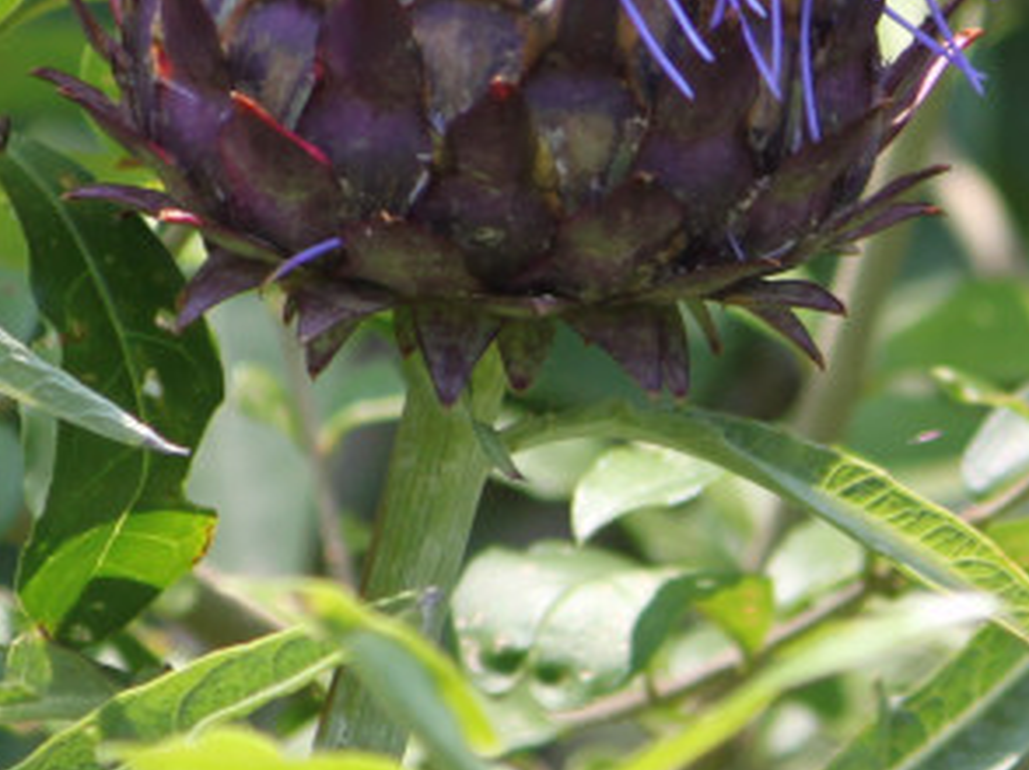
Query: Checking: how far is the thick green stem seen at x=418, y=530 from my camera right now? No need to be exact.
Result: about 0.31m
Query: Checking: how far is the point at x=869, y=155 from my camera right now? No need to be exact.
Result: about 0.30m
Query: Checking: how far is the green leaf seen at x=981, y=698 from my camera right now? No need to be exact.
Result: about 0.30m
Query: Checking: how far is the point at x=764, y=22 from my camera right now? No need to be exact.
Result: about 0.30m
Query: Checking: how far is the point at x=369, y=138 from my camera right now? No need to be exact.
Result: about 0.29m
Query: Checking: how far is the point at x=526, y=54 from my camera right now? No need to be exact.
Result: about 0.29m
